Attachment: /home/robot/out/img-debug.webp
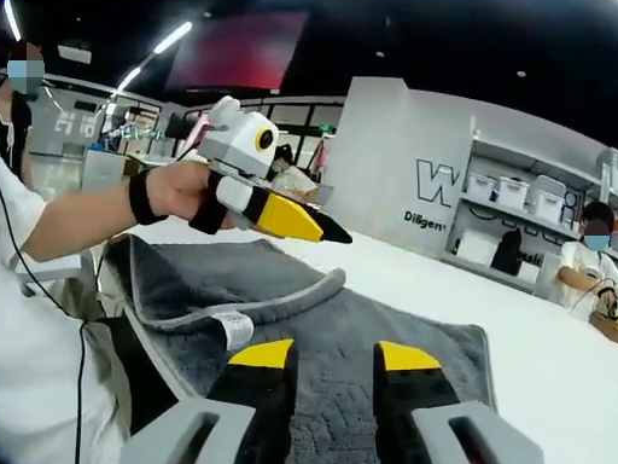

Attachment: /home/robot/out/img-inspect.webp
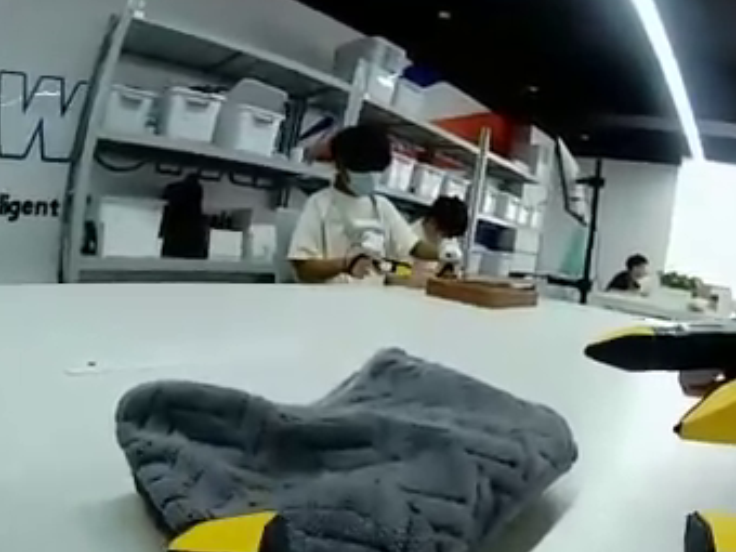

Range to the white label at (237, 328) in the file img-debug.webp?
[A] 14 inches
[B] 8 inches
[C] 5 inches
[B] 8 inches
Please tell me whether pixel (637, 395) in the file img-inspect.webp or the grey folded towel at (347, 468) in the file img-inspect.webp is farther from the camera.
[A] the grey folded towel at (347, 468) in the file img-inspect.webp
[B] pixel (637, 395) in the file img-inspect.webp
[B] pixel (637, 395) in the file img-inspect.webp
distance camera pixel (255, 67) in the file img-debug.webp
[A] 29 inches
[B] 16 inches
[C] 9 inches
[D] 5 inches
[A] 29 inches
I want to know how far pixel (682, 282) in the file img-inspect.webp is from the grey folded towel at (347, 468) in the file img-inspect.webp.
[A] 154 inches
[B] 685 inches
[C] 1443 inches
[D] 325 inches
[A] 154 inches
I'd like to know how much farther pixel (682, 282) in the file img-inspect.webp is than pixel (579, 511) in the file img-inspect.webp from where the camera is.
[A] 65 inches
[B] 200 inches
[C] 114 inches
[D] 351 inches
[C] 114 inches
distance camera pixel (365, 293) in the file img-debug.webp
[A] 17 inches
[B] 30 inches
[A] 17 inches
